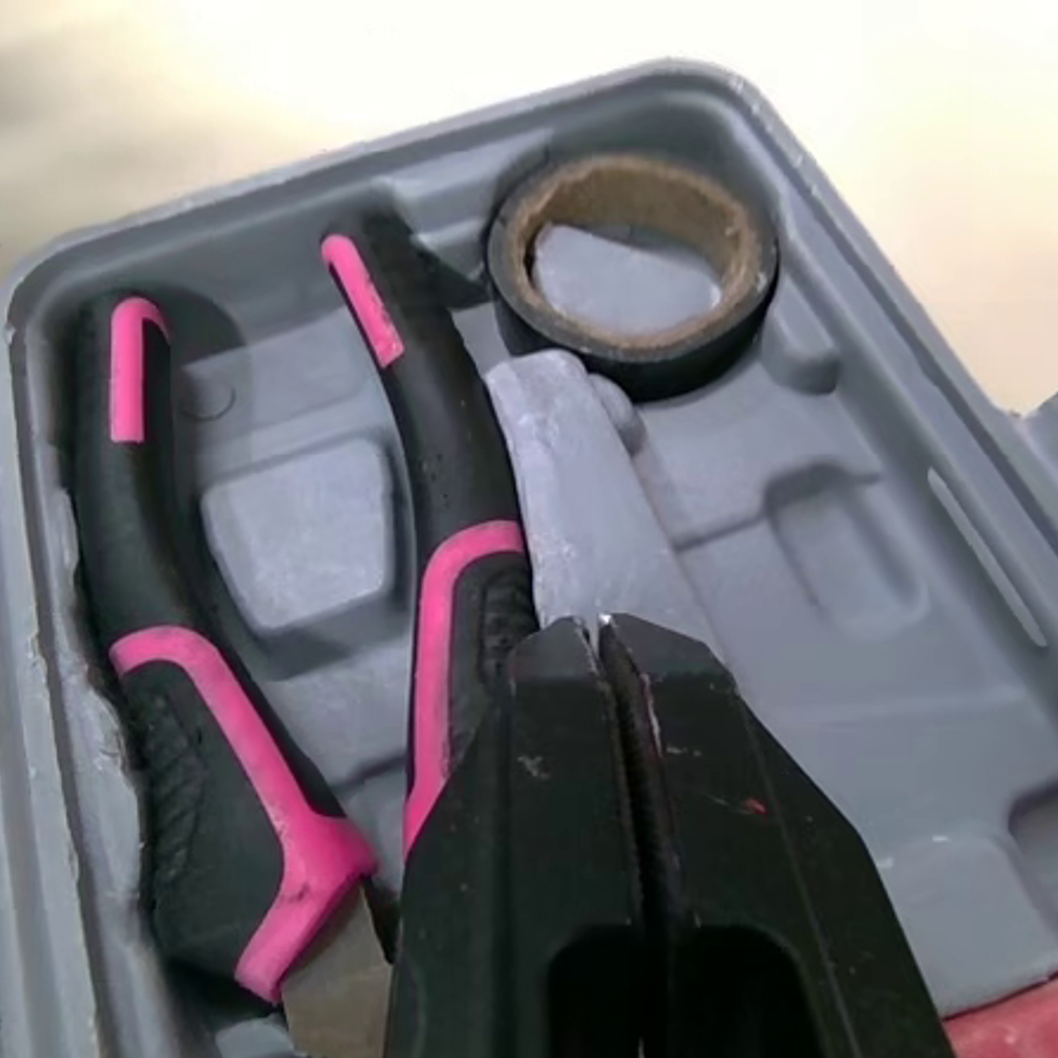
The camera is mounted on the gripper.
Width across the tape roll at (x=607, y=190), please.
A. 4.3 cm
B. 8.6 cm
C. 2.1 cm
A.
